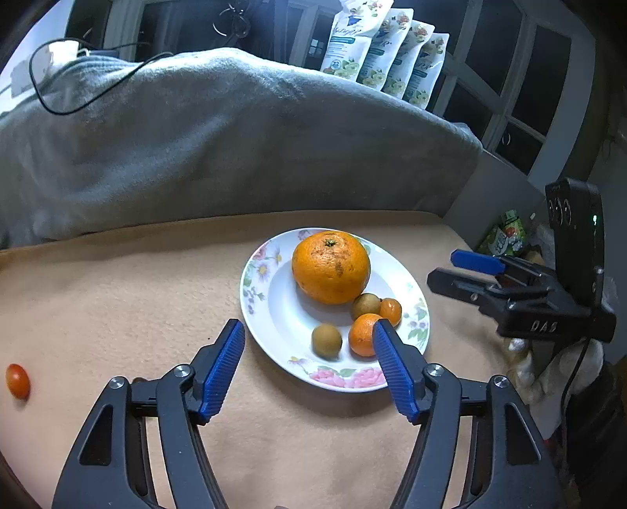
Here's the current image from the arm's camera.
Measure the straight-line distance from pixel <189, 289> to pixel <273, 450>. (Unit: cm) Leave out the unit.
15.9
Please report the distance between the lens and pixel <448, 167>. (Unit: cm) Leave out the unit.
34.6
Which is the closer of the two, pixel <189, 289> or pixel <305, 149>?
pixel <189, 289>
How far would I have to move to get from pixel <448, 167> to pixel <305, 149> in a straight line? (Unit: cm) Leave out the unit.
27.1
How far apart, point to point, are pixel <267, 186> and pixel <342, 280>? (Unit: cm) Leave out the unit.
13.6
